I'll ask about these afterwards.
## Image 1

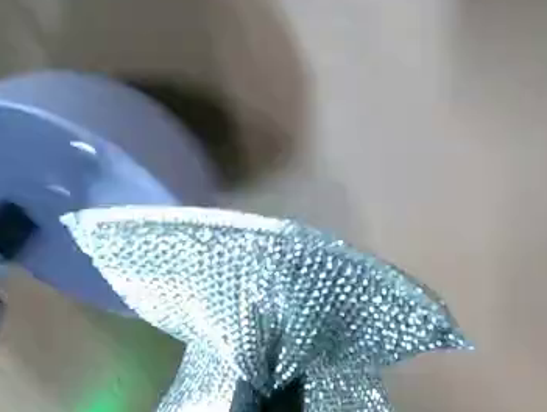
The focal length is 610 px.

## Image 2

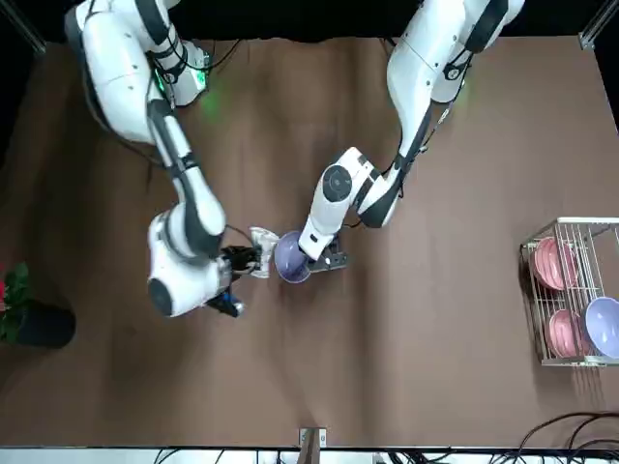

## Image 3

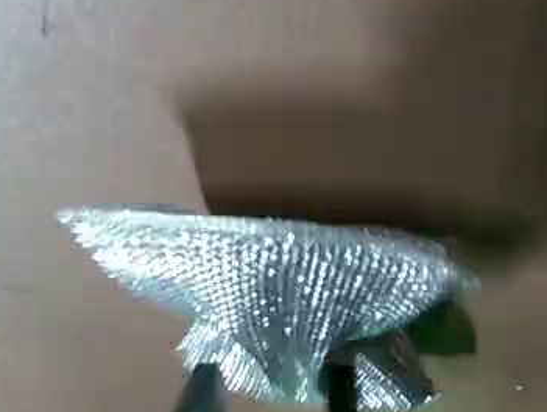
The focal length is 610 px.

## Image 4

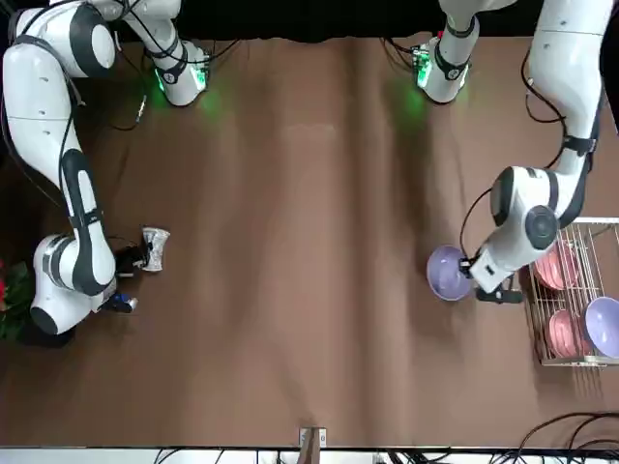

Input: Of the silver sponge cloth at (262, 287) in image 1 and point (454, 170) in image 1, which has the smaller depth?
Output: silver sponge cloth at (262, 287) in image 1
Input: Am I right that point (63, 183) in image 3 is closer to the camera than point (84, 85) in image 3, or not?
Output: no
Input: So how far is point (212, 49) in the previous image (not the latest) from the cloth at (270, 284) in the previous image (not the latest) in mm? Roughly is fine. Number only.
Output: 50
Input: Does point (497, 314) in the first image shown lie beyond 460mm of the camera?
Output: no
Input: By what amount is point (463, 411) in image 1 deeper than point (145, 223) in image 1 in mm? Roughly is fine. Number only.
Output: 246
